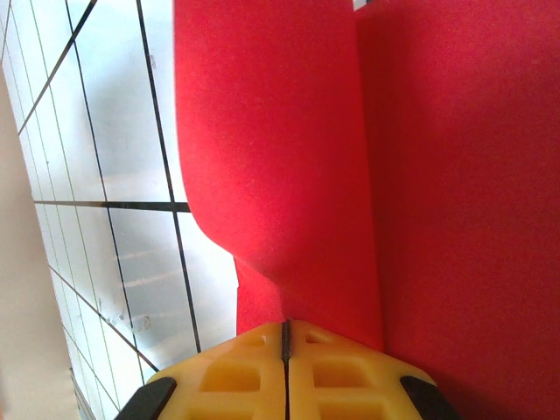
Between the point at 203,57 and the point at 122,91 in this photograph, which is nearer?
the point at 203,57

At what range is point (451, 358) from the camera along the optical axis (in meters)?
0.063

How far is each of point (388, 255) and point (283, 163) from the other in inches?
1.15

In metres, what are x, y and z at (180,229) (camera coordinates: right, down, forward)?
(-0.040, 0.006, 0.141)

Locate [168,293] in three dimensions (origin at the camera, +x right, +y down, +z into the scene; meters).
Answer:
(-0.053, 0.038, 0.165)

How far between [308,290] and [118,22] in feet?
0.467

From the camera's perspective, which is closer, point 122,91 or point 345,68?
point 345,68

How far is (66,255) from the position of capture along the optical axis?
383 mm

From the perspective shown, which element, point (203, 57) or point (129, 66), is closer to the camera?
point (203, 57)

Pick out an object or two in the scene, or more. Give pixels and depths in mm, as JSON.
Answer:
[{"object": "red paper", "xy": [350, 175], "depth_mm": 72}]

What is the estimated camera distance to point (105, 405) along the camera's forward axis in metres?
0.384

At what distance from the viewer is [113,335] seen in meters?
0.281

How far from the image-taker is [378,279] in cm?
7.4

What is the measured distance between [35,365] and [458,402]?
2.283 ft

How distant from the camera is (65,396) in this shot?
0.593 m

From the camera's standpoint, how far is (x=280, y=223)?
0.078 metres

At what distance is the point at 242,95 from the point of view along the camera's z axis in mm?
75

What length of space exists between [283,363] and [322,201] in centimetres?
3.4
